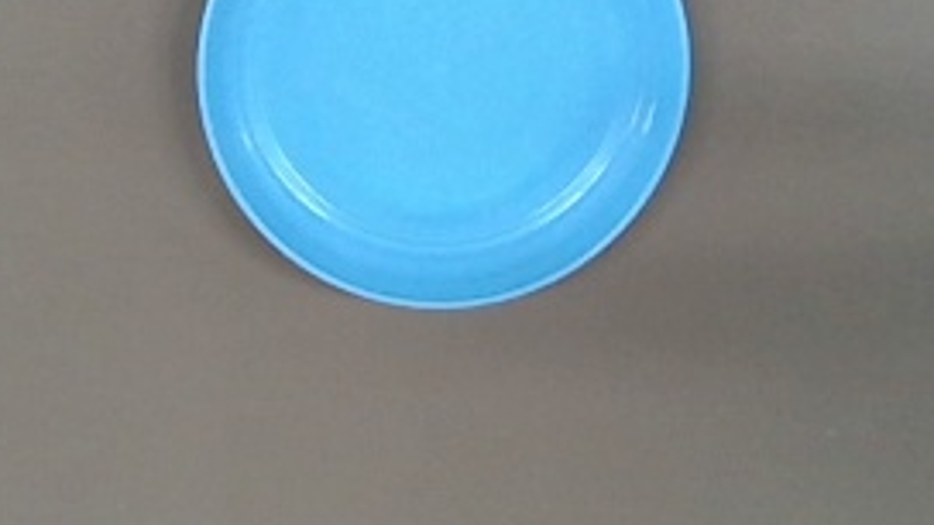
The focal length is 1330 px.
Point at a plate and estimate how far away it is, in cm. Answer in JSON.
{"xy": [441, 25], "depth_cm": 54.3}
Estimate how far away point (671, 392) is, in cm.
58.7
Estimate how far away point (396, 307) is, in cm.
57.5
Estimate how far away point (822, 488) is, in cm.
59.8
